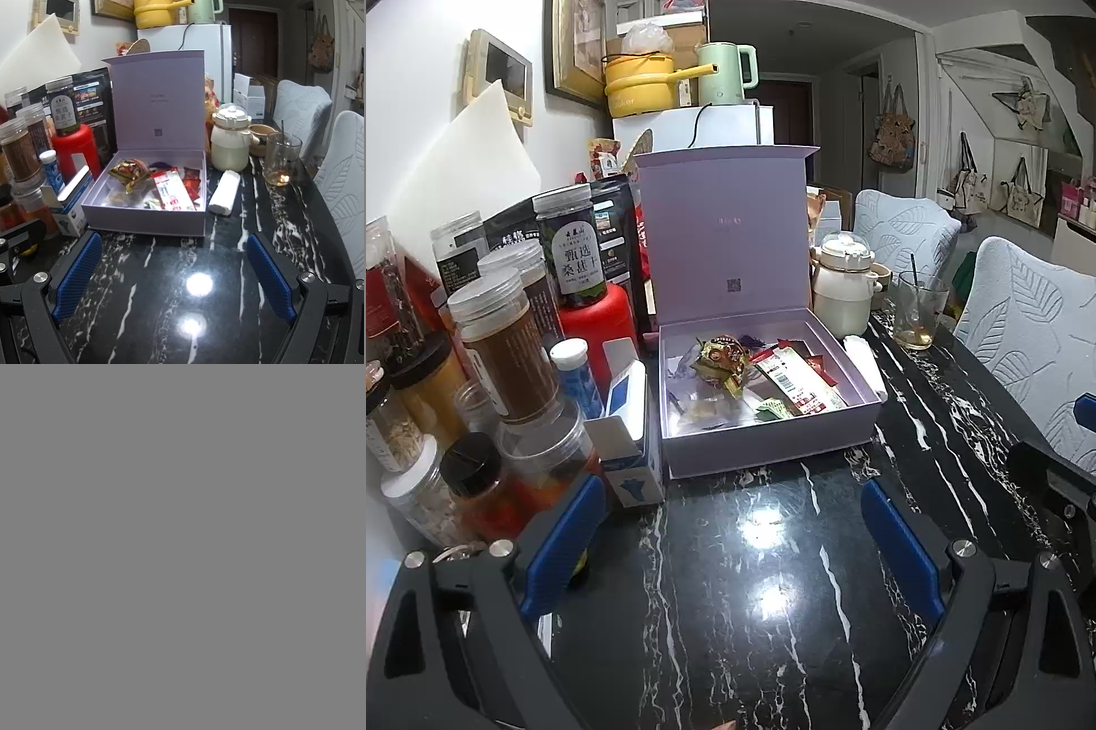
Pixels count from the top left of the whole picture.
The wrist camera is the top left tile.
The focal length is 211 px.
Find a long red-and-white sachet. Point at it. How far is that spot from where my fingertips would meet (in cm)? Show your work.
Where the fingertips would meet: at (176, 232), depth ≈ 12.9 cm
Long red-and-white sachet: at (172, 194), depth ≈ 40.2 cm
Ahead = object depth - fingertip depth = 40.2 - 12.9 = 27.3 cm
Right of the fingertips ≈ -0.5 cm
Down from the fingertips ≈ 0.2 cm
Straight-line distance = √(ahead² + right² + down²) = √(27.3² + (-0.5)² + 0.2²) = 27.3 cm
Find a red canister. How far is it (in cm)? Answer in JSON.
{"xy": [76, 150], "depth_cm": 39.7}
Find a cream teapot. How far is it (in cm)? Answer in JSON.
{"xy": [230, 143], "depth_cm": 46.0}
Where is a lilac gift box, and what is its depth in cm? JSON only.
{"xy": [144, 225], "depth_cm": 35.1}
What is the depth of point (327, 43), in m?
1.348
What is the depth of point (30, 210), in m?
0.309
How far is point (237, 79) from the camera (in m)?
0.914
